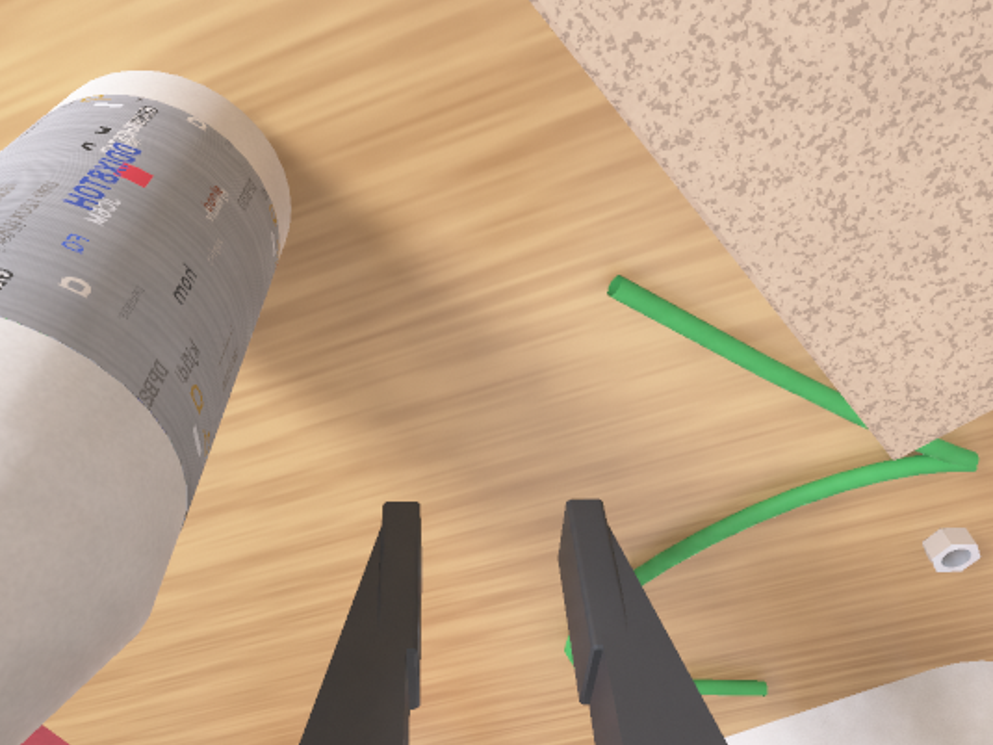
> What's the along-axis gap between the gripper tips and the nut (cm)?
4.5
> With 10 cm more along my pointing direction, would I still be short of the spot at (424,268)? True or false?
False
> Depth estimate for the bottle at pixel (51,413), please. I need it in cm.
8.2
> Would a 2.9 cm advance of the TCP along its approach vector fall short of the spot at (622,359)? True or false?
True
> In a straight line, how far is the box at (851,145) from the fingertips (cm)?
9.1
> If you want to line up with the bottle at pixel (51,413), is it a left or a right move?
left
